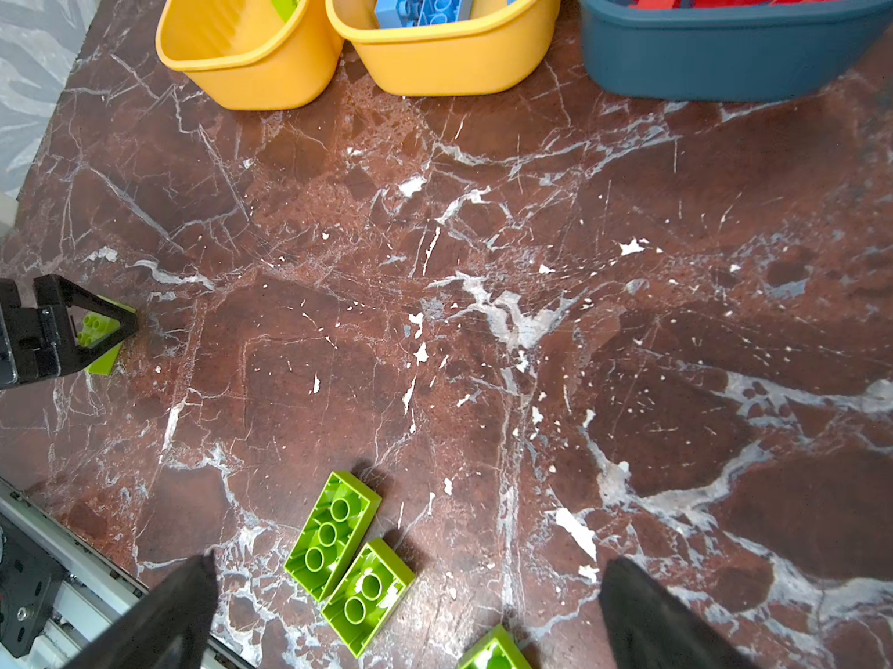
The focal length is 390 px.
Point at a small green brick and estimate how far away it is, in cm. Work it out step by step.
Pixel: (338, 523)
Endpoints: (305, 589), (359, 481)
Apparent span = √((359 − 305)² + (589 − 481)²) = 121 px
Real span ≈ 7.0 cm
Distance from the camera = focal length × real span ÷ apparent span = 390 × 7.0 ÷ 121 = 22.6 cm
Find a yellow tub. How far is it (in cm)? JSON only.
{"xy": [260, 61], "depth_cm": 30.4}
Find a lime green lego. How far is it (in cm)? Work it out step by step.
Pixel: (377, 581)
Endpoints: (342, 579), (390, 613)
Apparent span = √((390 − 342)² + (613 − 579)²) = 59 px
Real span ≈ 3.4 cm
Distance from the camera = focal length × real span ÷ apparent span = 390 × 3.4 ÷ 59 = 22.5 cm
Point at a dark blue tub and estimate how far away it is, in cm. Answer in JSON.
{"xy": [767, 51], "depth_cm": 19.3}
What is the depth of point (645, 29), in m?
0.201
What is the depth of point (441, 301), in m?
0.272
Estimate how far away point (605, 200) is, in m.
0.248
